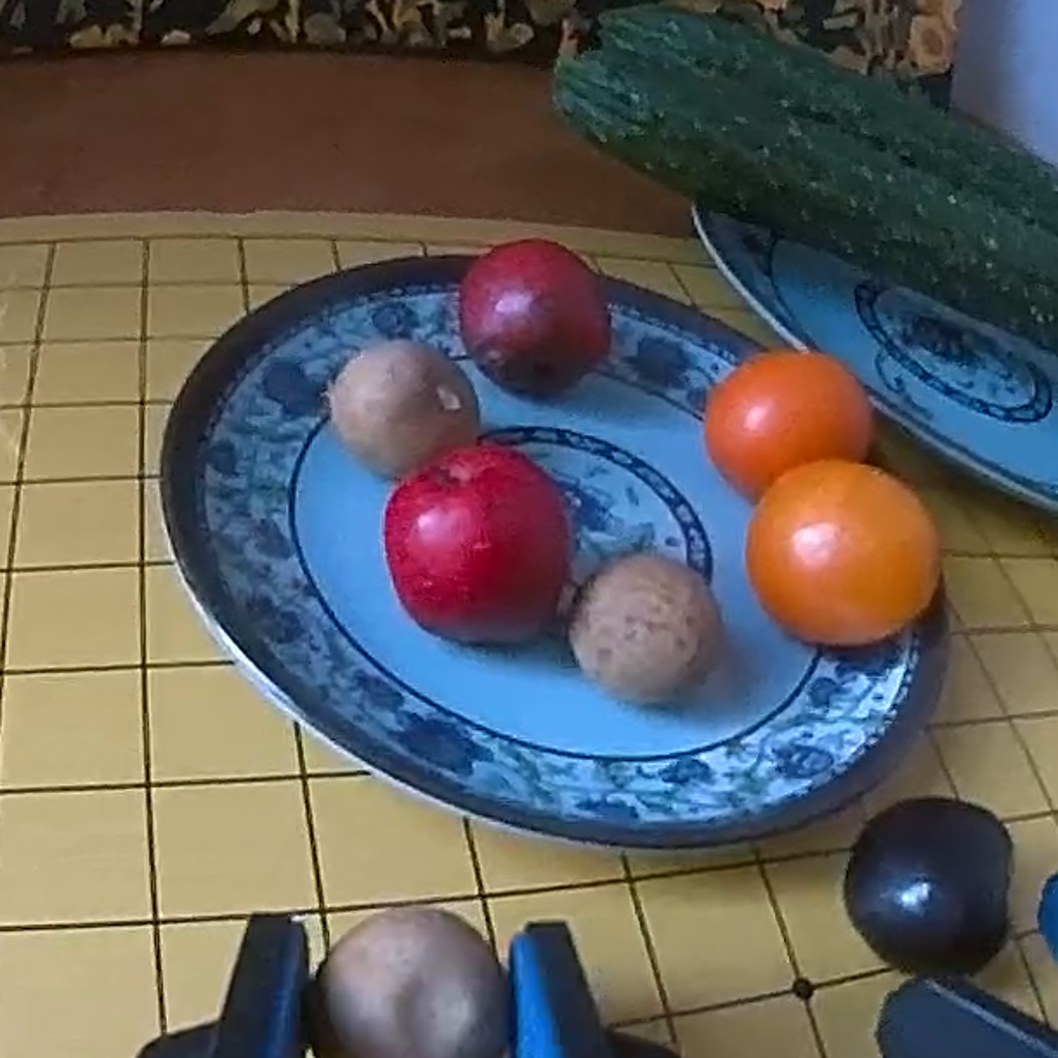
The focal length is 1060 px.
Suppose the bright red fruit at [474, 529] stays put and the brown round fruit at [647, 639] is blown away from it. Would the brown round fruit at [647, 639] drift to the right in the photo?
Yes
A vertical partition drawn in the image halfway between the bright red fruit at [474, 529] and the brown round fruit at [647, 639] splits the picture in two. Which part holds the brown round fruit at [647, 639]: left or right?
Right
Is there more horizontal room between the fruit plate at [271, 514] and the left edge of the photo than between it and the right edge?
No
